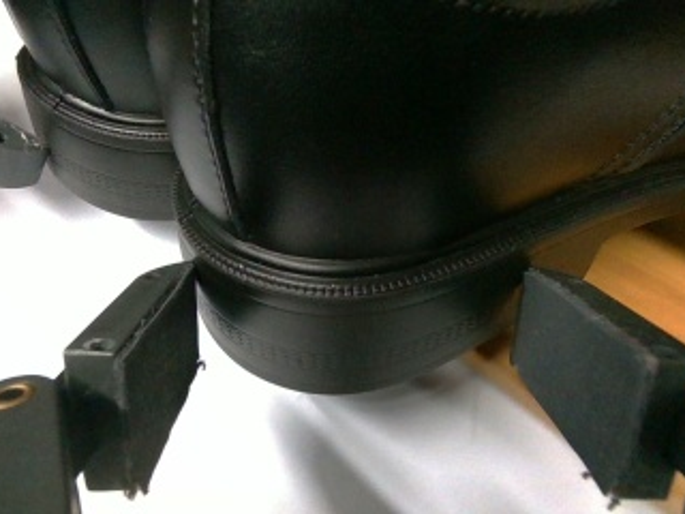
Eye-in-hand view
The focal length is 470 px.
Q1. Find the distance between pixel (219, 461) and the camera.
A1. About 4.9 in.

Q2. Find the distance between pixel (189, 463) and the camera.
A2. About 4.9 in.

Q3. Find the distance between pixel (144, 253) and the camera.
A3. About 6.5 in.

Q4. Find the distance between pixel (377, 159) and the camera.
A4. About 3.1 in.

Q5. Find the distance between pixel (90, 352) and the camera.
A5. About 2.4 in.

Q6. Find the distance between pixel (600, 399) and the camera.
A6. About 2.9 in.

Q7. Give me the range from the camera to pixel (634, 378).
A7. About 2.6 in.

